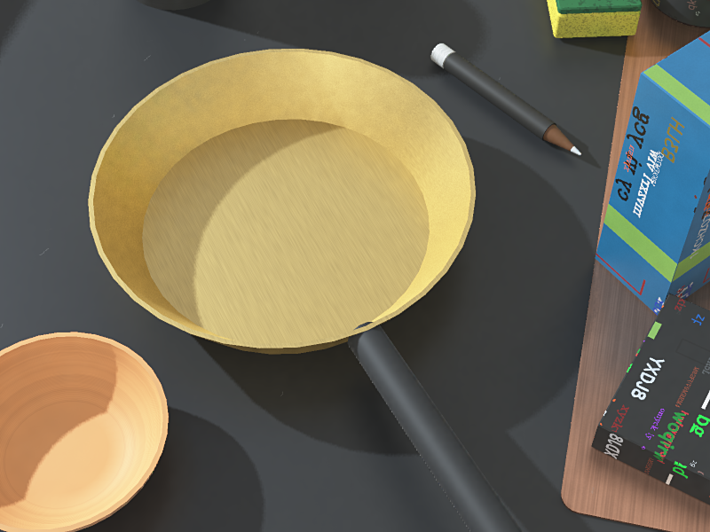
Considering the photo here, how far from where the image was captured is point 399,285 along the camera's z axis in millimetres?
774

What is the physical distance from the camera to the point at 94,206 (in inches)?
30.03

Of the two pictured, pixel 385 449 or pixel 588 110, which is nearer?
pixel 385 449

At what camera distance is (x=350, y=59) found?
834 millimetres

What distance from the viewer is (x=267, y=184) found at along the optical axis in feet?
2.701

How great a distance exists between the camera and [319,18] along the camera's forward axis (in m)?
0.922

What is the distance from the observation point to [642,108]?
0.667 m

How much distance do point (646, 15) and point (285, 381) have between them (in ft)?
1.325

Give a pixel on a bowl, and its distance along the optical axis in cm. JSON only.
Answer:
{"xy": [74, 431], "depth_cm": 71.6}

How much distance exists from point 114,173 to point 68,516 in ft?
0.742

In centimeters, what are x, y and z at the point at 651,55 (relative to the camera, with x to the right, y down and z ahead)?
(21.4, -15.2, 89.3)

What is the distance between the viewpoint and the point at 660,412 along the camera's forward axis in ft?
2.270

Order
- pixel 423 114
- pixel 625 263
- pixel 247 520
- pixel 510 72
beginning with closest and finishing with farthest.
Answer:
pixel 247 520 < pixel 625 263 < pixel 423 114 < pixel 510 72

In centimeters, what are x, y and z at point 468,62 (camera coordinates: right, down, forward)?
(8.0, -14.4, 87.4)

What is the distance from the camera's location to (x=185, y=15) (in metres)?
0.926

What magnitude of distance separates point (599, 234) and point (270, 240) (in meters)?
0.212

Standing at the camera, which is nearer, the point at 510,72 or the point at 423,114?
the point at 423,114

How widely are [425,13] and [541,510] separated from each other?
0.404m
